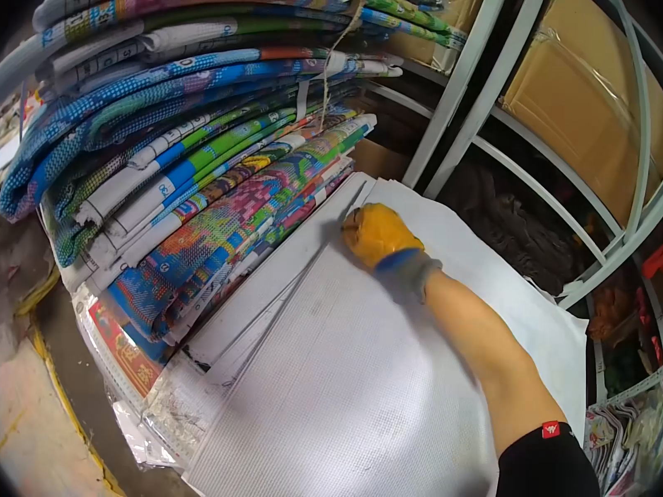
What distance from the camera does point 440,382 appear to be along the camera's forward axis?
9.77 inches

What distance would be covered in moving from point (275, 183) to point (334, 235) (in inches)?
5.36

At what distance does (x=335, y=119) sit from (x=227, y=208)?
25.9 centimetres

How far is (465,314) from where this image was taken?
23.1 cm

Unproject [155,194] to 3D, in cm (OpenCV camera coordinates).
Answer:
(-15.5, -4.9, 18.2)

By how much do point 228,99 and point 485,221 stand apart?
0.466 metres

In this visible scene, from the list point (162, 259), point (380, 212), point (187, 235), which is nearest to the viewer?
point (162, 259)

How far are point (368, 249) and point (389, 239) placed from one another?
0.027 m

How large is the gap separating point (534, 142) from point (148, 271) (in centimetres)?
65.4

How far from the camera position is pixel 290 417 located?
0.197 m

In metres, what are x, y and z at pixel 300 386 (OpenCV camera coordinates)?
(-0.029, 0.132, 0.219)

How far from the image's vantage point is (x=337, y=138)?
35.7 centimetres

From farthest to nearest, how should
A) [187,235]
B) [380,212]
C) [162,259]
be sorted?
[380,212] > [187,235] > [162,259]

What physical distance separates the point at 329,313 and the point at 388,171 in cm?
37.9

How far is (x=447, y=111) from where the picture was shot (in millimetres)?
390

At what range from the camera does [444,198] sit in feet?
1.616

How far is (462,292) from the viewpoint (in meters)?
0.241

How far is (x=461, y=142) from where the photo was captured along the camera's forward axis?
0.424 m

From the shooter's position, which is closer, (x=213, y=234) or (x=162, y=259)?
(x=162, y=259)

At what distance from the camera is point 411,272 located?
270mm

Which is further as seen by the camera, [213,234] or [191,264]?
[213,234]

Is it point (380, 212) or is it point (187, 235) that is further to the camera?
point (380, 212)

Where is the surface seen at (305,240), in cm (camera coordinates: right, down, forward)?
(-3.7, -1.1, 37.2)
